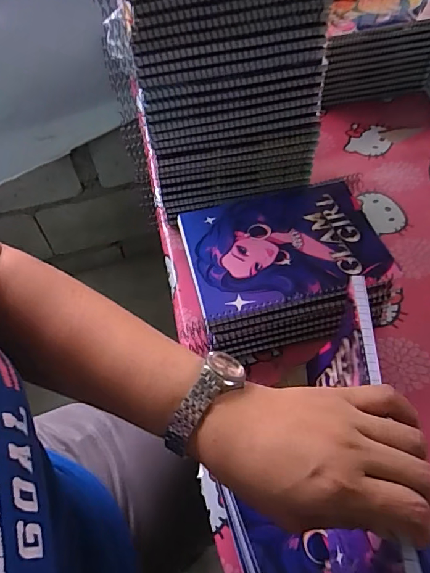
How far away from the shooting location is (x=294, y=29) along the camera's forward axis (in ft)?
1.395

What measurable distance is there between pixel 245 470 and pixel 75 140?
101.6cm

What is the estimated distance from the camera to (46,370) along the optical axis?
0.292 meters

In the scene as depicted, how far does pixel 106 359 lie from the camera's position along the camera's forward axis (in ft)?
0.902

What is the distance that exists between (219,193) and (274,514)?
0.411 meters

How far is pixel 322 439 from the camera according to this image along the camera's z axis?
0.224 metres

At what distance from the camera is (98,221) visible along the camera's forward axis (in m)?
1.279

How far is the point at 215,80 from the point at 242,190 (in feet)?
0.496

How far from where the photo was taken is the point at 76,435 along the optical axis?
0.452 meters

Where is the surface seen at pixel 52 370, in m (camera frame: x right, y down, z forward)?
(-0.111, 0.057, 0.290)

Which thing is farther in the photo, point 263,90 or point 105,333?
point 263,90

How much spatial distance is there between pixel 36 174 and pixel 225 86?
85.5 cm

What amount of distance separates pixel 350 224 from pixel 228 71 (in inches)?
8.11

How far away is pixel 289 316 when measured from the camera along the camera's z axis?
0.426 m

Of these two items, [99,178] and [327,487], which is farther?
[99,178]

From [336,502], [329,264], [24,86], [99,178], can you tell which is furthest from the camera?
[99,178]

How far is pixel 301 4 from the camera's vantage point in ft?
1.345

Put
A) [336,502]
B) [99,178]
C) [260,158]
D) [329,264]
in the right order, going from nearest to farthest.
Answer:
[336,502] < [329,264] < [260,158] < [99,178]

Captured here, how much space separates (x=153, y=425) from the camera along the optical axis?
0.262 meters

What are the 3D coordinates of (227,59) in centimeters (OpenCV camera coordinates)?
(1.3, -23.0, 43.3)

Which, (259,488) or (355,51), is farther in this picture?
(355,51)

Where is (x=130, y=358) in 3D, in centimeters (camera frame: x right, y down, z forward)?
(-5.4, 4.6, 27.2)

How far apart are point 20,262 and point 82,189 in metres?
0.950
